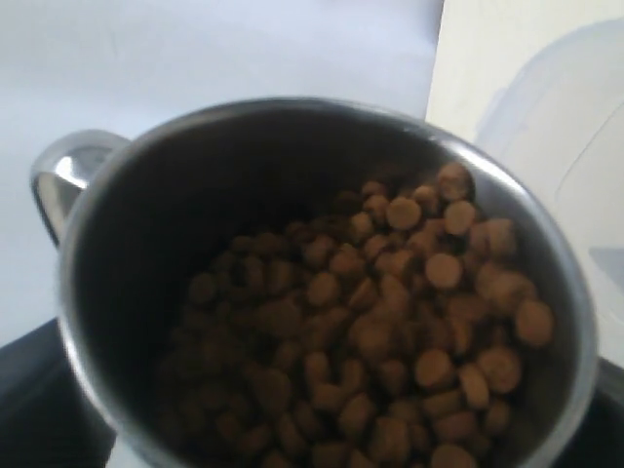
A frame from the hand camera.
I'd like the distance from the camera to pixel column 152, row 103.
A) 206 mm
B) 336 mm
B
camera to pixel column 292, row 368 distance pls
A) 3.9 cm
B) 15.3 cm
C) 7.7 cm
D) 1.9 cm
C
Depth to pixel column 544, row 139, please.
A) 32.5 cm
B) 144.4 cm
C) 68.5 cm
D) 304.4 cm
A
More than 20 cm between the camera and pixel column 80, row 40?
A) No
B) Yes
B
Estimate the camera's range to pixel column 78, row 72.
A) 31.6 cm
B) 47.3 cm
A
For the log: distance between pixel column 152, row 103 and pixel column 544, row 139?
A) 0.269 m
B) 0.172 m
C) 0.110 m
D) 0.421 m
A
